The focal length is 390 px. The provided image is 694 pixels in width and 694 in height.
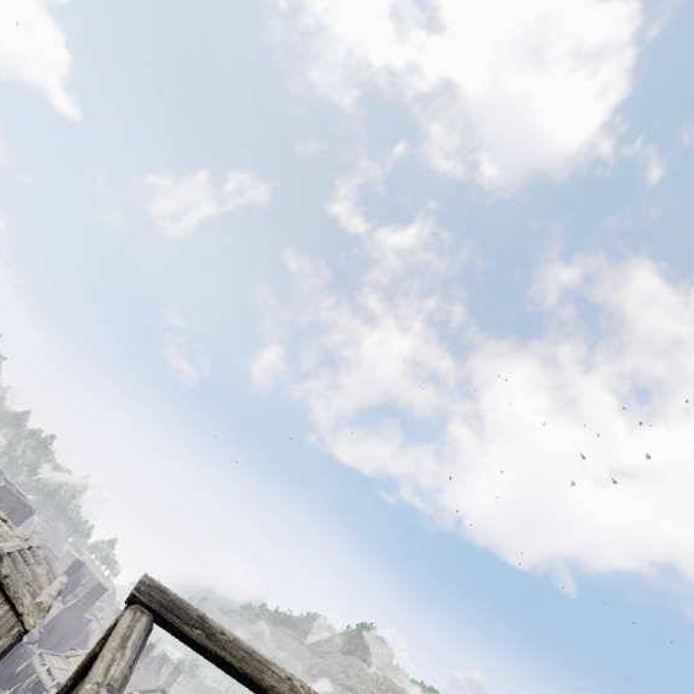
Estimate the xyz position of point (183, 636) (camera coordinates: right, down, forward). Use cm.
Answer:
(-246, 434, 618)

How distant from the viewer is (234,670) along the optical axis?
6.20m

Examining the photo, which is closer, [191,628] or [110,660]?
[110,660]

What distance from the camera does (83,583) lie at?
5982cm

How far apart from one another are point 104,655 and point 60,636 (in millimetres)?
71016

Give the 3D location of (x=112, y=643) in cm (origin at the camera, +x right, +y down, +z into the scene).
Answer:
(-301, 377, 529)

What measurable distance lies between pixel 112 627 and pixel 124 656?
128 cm

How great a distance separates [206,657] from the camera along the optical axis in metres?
6.22

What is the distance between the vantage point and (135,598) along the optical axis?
614 cm

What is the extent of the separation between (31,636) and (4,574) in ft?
131

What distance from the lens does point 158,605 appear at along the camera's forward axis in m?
6.19

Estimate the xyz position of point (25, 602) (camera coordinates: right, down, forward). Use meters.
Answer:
(-9.26, 7.29, 11.89)

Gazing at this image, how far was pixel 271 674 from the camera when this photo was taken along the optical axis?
632cm

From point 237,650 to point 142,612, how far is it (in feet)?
5.09

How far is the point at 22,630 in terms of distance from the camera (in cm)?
1167

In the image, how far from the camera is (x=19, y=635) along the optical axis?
11.6 metres

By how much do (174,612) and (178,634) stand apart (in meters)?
0.31

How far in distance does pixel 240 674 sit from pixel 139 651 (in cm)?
165

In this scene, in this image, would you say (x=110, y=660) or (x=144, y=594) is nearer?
(x=110, y=660)

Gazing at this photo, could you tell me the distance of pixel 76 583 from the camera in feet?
196
